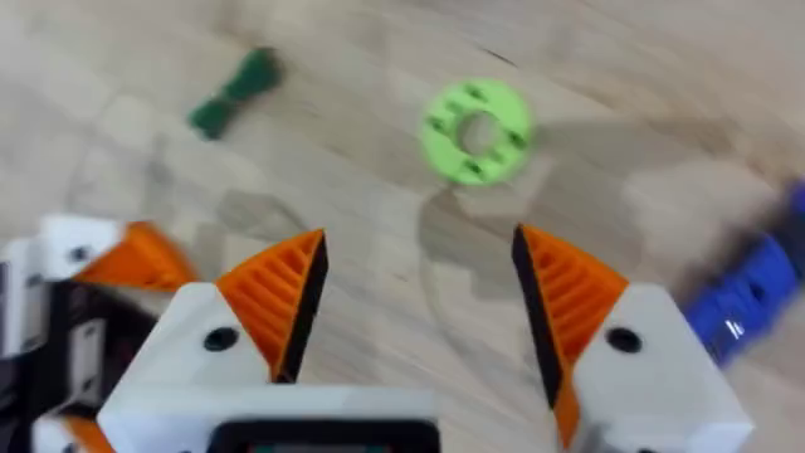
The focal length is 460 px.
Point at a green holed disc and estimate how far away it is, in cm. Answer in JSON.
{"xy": [476, 96], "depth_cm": 37.7}
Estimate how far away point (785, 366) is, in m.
0.374
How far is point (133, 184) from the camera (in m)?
0.476
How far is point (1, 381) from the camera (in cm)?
28.6
